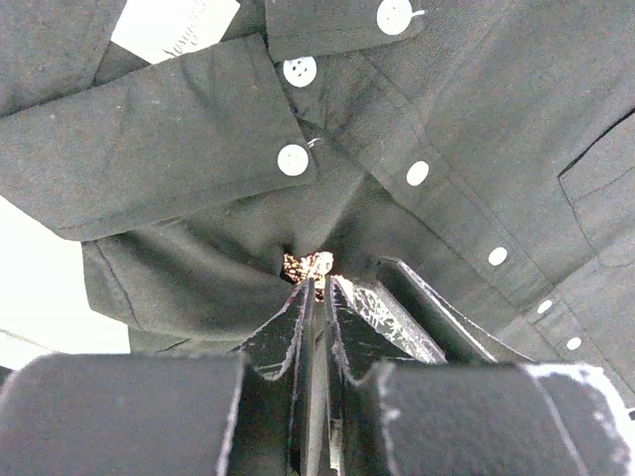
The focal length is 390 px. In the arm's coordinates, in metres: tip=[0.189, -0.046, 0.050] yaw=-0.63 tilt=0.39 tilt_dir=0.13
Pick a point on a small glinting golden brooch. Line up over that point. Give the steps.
Small glinting golden brooch: at (311, 265)
Spot straight below the gripper: (296, 236)
Error right in the image ~ 0.006 m
Error up in the image ~ -0.017 m
Image right, in the arm's axes = (cos(yaw), sin(yaw)) = (cos(-0.63), sin(-0.63)) = (0.808, -0.589)
Image up, in the arm's axes = (-sin(yaw), cos(yaw)) = (0.589, 0.808)
Move = error right * image right + error up * image up = 0.006 * (0.808, -0.589) + (-0.017) * (0.589, 0.808) = (-0.005, -0.017) m
Goal = tip + move = (0.189, -0.046) + (-0.005, -0.017) = (0.184, -0.063) m
Length of the move = sqrt((-0.005)**2 + (-0.017)**2) = 0.018 m
Lined up before moving (within 0.02 m)? 0.018 < 0.02, so yes
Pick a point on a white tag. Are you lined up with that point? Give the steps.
White tag: at (174, 25)
Spot straight below the gripper: (296, 236)
Error right in the image ~ -0.035 m
Error up in the image ~ 0.087 m
Image right, in the arm's axes = (cos(yaw), sin(yaw)) = (cos(-0.63), sin(-0.63)) = (0.808, -0.589)
Image up, in the arm's axes = (-sin(yaw), cos(yaw)) = (0.589, 0.808)
Move = error right * image right + error up * image up = -0.035 * (0.808, -0.589) + 0.087 * (0.589, 0.808) = (0.023, 0.091) m
Goal = tip + move = (0.189, -0.046) + (0.023, 0.091) = (0.212, 0.045) m
Length of the move = sqrt(0.023**2 + 0.091**2) = 0.094 m
Lined up (within 0.02 m)? 0.094 >= 0.02, so no
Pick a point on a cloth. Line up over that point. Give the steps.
Cloth: at (476, 119)
Spot straight below the gripper: (296, 236)
Error right in the image ~ 0.081 m
Error up in the image ~ 0.047 m
Image right, in the arm's axes = (cos(yaw), sin(yaw)) = (cos(-0.63), sin(-0.63)) = (0.808, -0.589)
Image up, in the arm's axes = (-sin(yaw), cos(yaw)) = (0.589, 0.808)
Move = error right * image right + error up * image up = 0.081 * (0.808, -0.589) + 0.047 * (0.589, 0.808) = (0.093, -0.010) m
Goal = tip + move = (0.189, -0.046) + (0.093, -0.010) = (0.282, -0.056) m
Length of the move = sqrt(0.093**2 + (-0.010)**2) = 0.094 m
Lined up before moving (within 0.02 m)? 0.094 >= 0.02, so no
